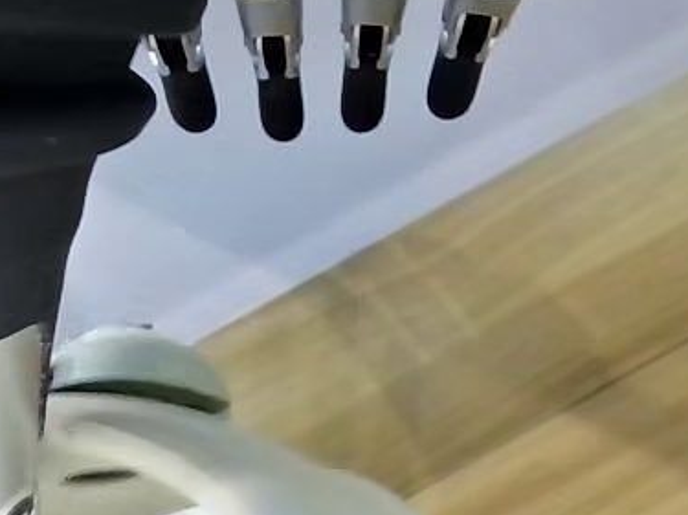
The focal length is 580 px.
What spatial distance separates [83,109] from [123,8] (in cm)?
1.1

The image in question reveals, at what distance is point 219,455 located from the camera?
121 millimetres

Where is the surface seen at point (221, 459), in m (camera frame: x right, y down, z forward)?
(-0.025, 0.041, 0.121)

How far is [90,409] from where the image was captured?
134mm

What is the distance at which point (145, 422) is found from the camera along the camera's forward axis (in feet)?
0.42

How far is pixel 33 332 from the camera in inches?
2.97

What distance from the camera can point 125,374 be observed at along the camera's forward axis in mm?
148

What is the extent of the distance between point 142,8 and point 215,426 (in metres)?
0.10

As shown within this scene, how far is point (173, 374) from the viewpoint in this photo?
0.16 meters

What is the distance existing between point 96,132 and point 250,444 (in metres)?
0.09

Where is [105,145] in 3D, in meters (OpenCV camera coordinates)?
(-0.026, -0.012, 0.063)

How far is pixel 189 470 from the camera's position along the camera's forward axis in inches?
4.64

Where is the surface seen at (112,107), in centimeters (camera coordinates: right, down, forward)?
(-2.5, -1.6, 6.1)

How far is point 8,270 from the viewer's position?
0.217ft

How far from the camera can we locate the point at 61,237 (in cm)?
7.0
